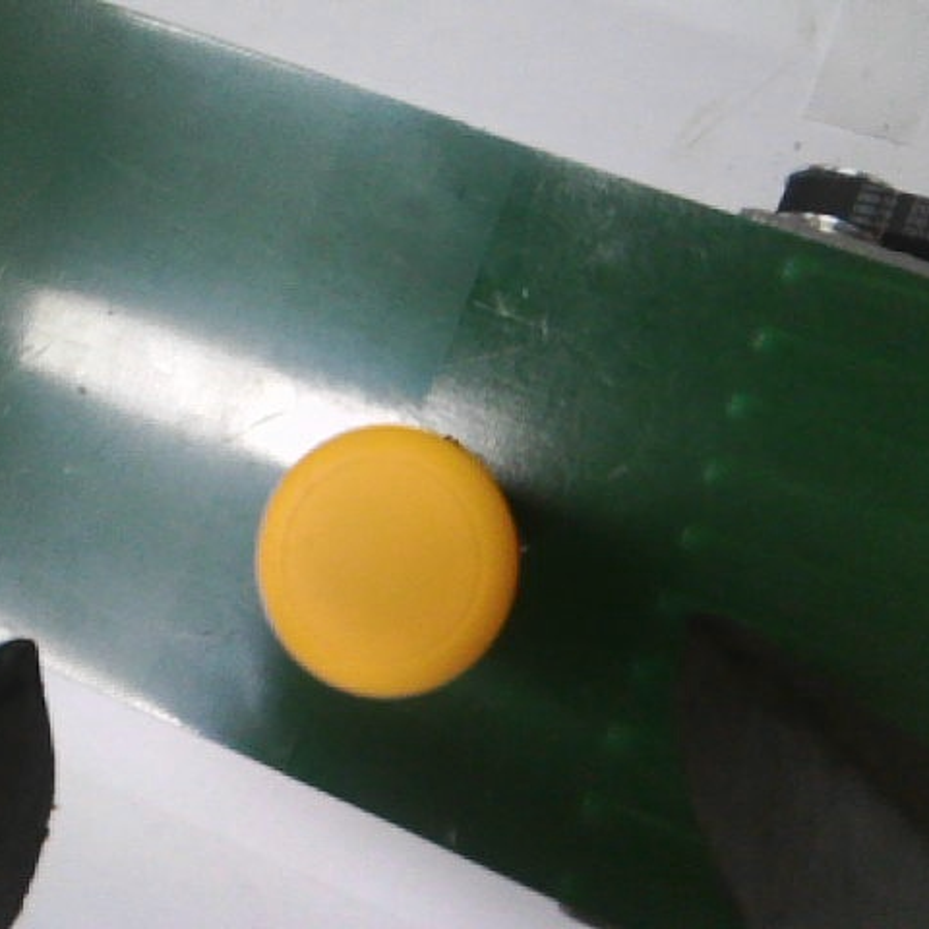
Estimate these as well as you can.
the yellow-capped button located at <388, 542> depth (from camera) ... 6 inches
